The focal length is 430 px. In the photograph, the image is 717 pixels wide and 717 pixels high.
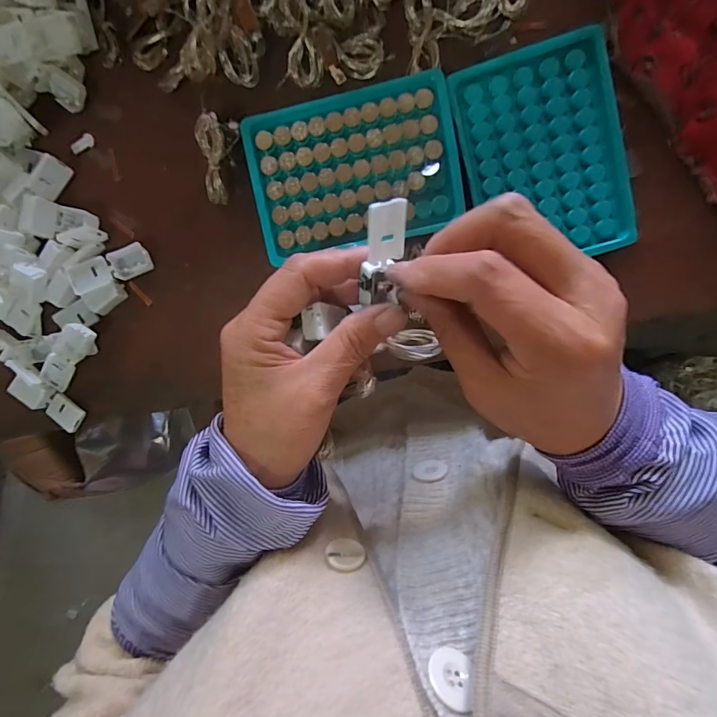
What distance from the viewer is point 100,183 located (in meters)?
0.310

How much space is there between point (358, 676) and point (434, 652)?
3.7cm

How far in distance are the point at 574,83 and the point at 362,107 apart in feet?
0.444

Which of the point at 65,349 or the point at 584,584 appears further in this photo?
the point at 65,349

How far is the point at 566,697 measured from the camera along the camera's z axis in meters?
0.164

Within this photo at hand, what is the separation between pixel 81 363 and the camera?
1.009 feet

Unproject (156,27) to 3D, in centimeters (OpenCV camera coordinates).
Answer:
(-13.9, -22.3, 30.1)

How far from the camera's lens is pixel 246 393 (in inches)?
8.18

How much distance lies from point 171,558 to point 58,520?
4.766ft

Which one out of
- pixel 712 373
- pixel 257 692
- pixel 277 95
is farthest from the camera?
pixel 712 373

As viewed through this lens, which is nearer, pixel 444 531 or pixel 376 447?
pixel 444 531

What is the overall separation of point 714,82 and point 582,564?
306 millimetres

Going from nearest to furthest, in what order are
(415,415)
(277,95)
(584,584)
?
(584,584), (277,95), (415,415)

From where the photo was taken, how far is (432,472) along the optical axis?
0.996 ft

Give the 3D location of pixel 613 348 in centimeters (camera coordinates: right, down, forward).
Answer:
(9.5, -0.3, 16.5)

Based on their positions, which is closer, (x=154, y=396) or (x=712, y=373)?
(x=154, y=396)

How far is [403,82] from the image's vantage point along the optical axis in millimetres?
282

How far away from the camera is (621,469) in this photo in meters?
0.212

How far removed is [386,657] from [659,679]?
0.107 m

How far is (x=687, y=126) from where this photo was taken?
29.4 centimetres

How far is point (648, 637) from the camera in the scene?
17.3 cm

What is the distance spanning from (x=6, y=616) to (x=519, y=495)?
179.0 centimetres

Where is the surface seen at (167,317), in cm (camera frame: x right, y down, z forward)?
(-14.3, -2.8, 31.5)
